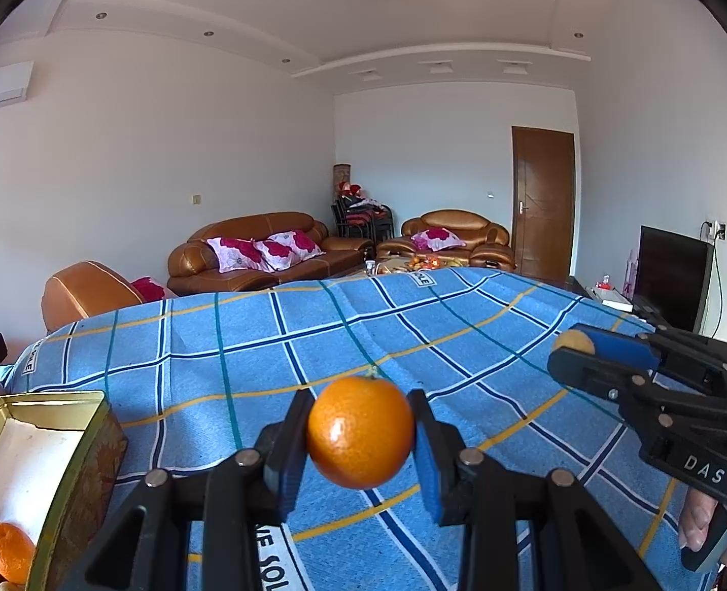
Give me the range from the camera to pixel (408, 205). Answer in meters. About 4.20 metres
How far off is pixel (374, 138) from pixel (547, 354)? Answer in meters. About 4.48 metres
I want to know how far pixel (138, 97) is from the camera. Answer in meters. About 1.68 metres
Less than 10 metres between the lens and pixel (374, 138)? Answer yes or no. Yes
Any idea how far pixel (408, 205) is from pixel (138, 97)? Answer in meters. About 3.56 metres
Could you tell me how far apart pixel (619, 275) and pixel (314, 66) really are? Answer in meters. About 4.20 metres
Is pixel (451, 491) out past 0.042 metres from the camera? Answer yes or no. Yes
